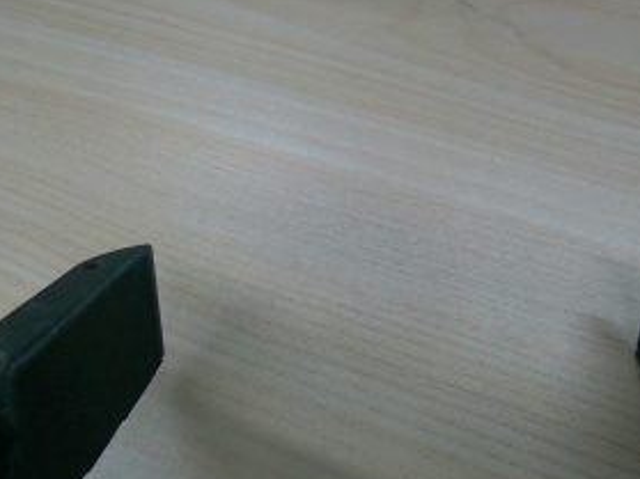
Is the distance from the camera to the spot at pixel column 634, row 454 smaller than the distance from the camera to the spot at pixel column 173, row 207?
Yes

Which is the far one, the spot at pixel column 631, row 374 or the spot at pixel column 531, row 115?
The spot at pixel column 531, row 115

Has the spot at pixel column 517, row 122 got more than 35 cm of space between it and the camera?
No

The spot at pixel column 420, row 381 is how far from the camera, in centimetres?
Around 13.3 cm

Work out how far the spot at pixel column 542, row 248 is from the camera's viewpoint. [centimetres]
Around 14.7 cm

